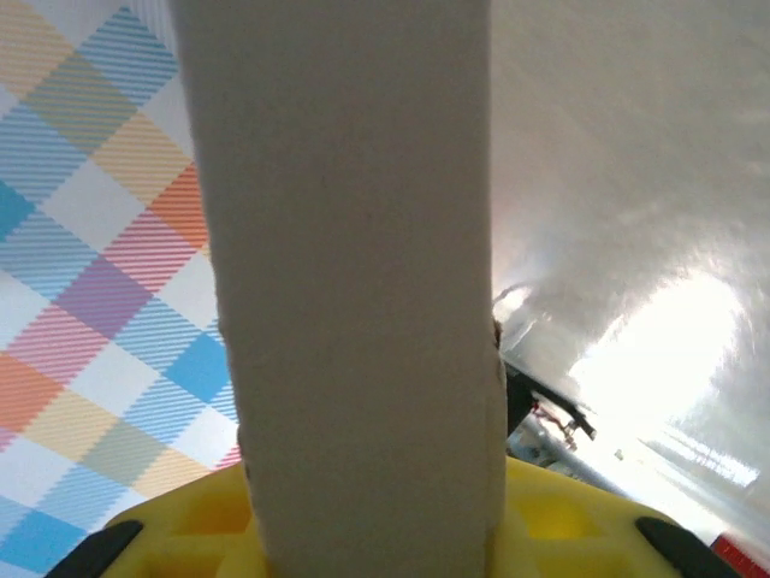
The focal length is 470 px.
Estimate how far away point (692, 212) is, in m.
0.13
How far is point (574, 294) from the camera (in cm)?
23.4
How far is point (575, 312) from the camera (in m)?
0.25
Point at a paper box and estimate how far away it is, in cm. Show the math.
Location: (350, 277)
Edge pixels: (216, 293), (489, 282)
Span in the image = √((489 - 216)² + (293 - 282)²) = 273 px
Physical span ≈ 3.2 cm
Distance = focal length · physical span / span in the image = 470 · 3.2 / 273 = 5.5 cm
